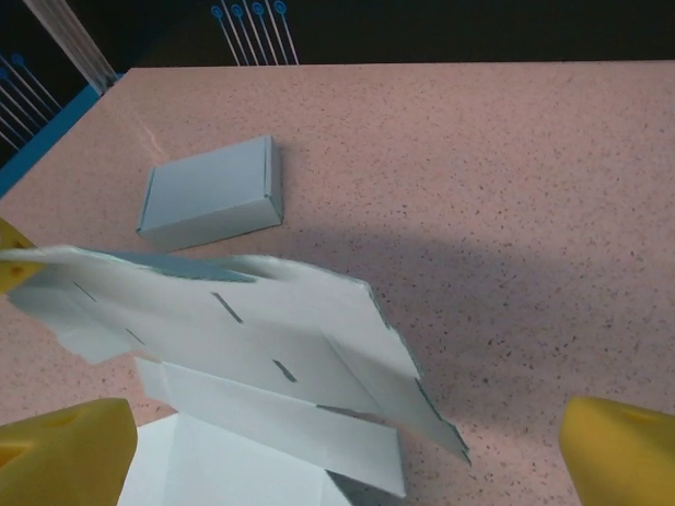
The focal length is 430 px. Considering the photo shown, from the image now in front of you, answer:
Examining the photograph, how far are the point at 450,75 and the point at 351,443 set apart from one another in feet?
1.606

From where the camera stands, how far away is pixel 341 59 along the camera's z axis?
2.046 feet

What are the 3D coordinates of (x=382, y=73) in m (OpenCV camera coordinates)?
(0.062, -0.246, 0.589)

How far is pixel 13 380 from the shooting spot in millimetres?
426

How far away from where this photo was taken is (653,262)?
33.9cm

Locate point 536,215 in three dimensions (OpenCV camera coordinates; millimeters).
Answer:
(184, -34, 393)

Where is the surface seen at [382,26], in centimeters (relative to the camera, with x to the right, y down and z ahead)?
(5.9, -29.7, 56.3)

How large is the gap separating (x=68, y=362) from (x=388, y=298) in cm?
32.5

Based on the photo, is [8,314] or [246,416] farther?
[8,314]

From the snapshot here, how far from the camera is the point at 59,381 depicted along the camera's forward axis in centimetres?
41.1

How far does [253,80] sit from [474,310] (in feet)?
1.654

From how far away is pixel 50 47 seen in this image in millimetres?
752

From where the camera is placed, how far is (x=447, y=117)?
503 millimetres

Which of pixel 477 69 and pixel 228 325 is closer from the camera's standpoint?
pixel 228 325

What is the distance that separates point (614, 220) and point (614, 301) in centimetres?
8.2

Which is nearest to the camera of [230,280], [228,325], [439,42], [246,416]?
[230,280]

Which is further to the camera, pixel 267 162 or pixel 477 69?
pixel 477 69

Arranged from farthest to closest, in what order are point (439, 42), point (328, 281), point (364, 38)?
point (364, 38), point (439, 42), point (328, 281)

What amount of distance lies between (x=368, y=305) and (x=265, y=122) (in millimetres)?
513

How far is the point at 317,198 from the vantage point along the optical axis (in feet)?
1.560

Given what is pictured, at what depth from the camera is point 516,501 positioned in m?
0.269

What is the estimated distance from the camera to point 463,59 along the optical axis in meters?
0.556

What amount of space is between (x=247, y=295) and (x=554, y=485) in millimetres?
245
